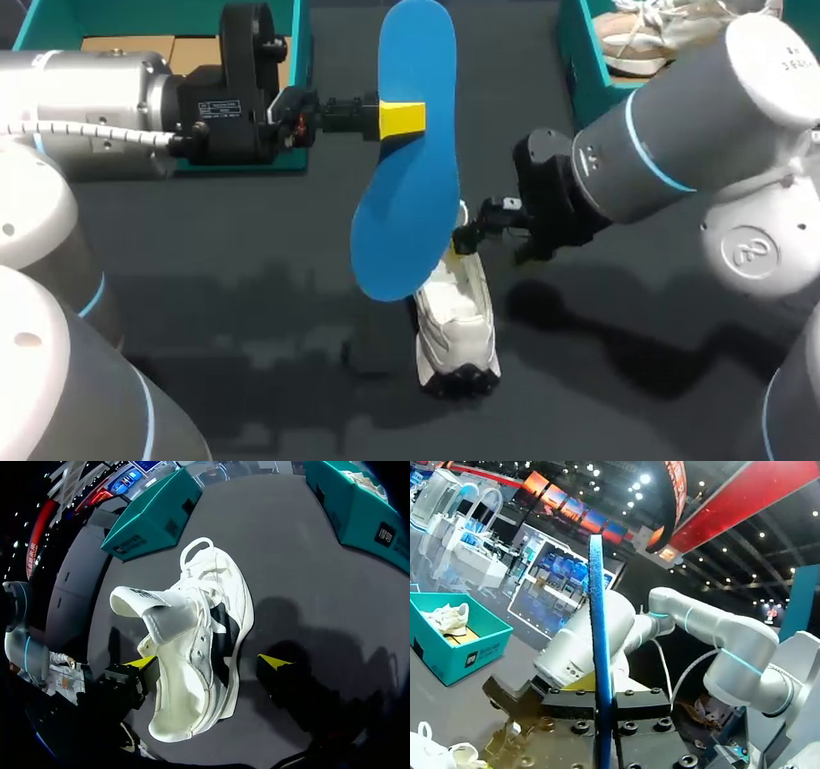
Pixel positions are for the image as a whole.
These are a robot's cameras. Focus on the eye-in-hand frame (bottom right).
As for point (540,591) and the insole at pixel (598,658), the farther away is point (540,591).
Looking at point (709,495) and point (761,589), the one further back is point (761,589).
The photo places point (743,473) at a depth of 2.5 metres.
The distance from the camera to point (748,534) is 4.2 metres.
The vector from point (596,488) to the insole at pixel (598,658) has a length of 7.0 metres.
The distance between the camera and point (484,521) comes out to 4.4 metres.
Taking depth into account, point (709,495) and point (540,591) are 5.8 metres apart.
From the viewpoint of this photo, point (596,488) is 5.5 metres away.
